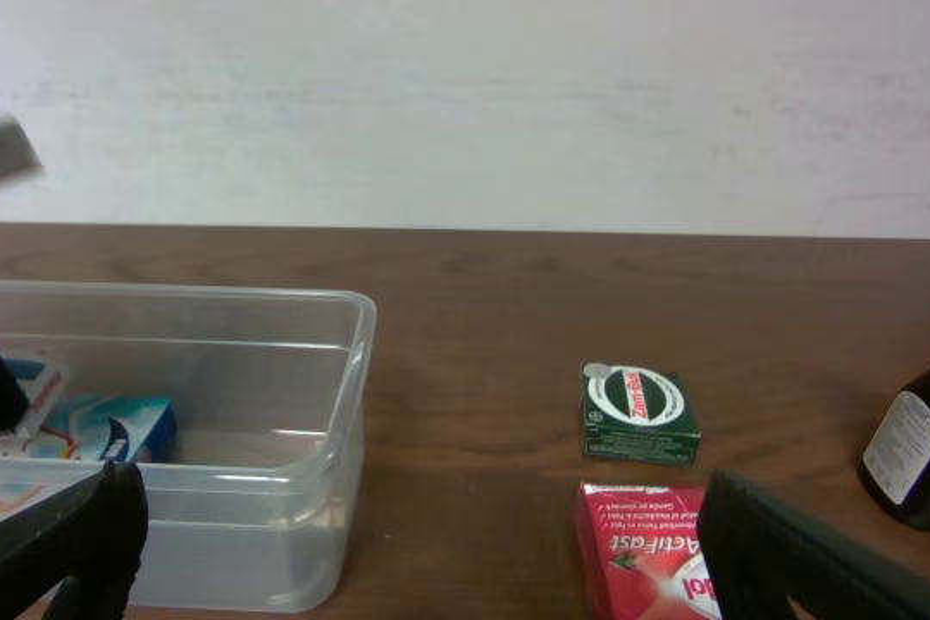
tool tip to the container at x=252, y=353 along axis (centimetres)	20.0
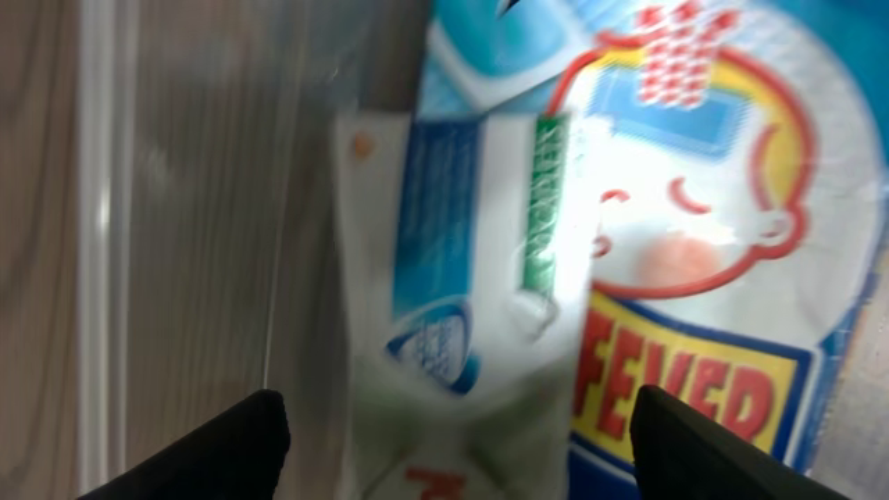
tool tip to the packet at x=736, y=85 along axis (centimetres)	2.4
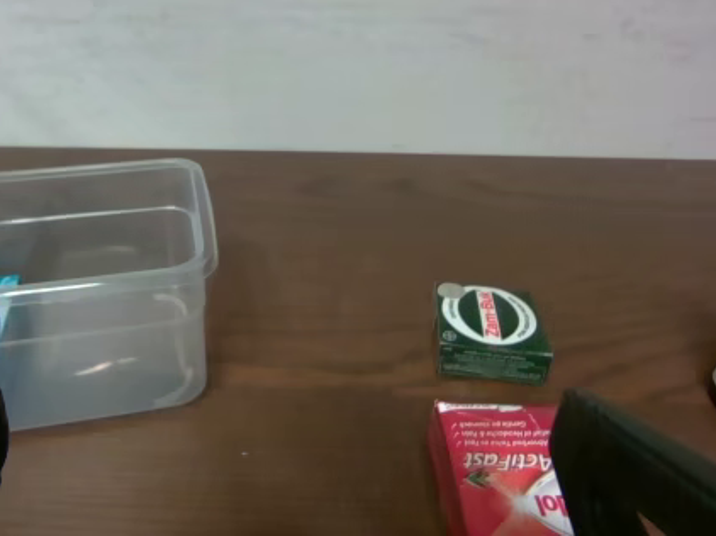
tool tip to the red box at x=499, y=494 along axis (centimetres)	8.7
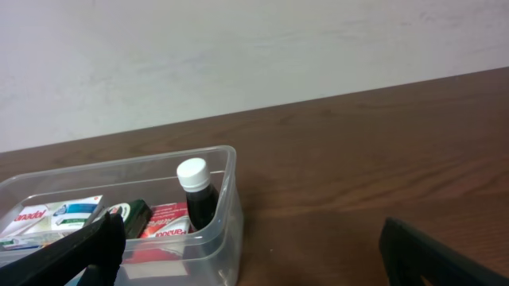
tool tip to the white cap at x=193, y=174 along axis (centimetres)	13.0
